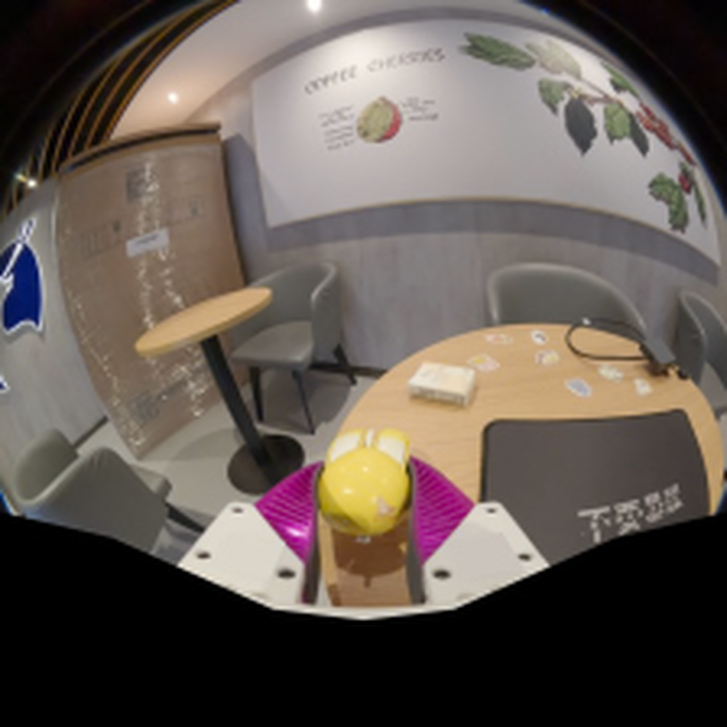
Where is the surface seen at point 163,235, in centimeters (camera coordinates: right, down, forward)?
(-117.6, -74.8, 122.2)

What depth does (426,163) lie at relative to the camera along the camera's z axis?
1.031 metres

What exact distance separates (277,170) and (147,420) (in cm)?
173.7

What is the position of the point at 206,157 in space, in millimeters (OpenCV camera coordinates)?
(-1038, -1348, 1251)

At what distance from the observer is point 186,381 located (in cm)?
163.9

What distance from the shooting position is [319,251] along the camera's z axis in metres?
1.563

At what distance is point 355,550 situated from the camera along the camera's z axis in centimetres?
16.5

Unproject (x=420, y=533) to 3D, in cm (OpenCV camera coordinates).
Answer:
(1.8, 5.6, 7.9)

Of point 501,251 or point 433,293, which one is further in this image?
point 433,293

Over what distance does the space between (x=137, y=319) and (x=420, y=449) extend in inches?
66.70

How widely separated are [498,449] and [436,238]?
124.9cm

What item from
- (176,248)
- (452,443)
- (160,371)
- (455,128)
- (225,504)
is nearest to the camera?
(452,443)

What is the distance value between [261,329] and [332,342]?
54.4 cm

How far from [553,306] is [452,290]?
1.791 ft

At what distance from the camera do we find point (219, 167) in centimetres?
137.1

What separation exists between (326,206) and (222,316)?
3.018 ft

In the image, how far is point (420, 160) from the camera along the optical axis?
1.032m

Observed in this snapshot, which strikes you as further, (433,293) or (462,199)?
(433,293)

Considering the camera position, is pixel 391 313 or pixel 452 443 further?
pixel 391 313

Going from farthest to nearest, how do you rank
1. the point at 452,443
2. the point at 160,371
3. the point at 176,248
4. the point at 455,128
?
1. the point at 160,371
2. the point at 176,248
3. the point at 455,128
4. the point at 452,443

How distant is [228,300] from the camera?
105.7 cm

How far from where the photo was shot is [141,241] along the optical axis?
1101 mm

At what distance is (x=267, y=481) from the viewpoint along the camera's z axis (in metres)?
1.207
